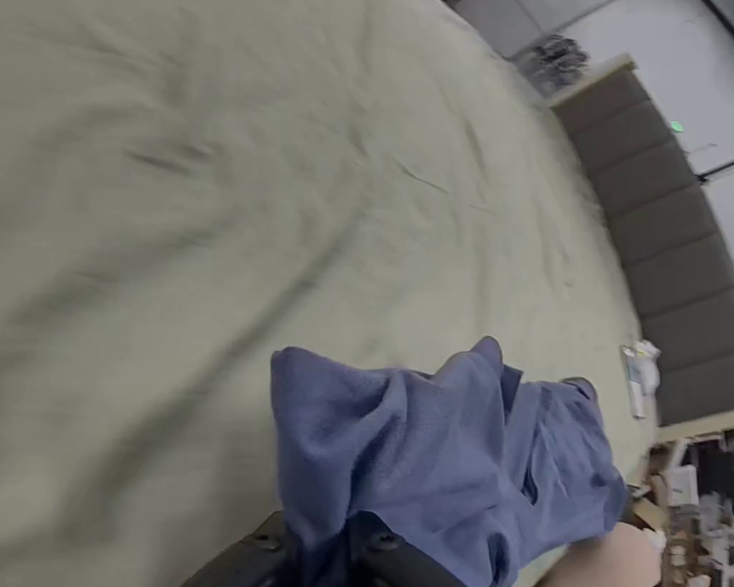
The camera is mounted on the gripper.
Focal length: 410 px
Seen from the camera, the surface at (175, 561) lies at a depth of 5.0 inches.
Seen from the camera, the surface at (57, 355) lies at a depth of 5.0 inches.
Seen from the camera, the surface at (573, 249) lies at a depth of 28.0 inches.
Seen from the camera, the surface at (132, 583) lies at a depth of 4.4 inches.
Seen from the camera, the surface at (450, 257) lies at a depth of 13.9 inches.
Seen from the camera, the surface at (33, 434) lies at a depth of 4.3 inches.
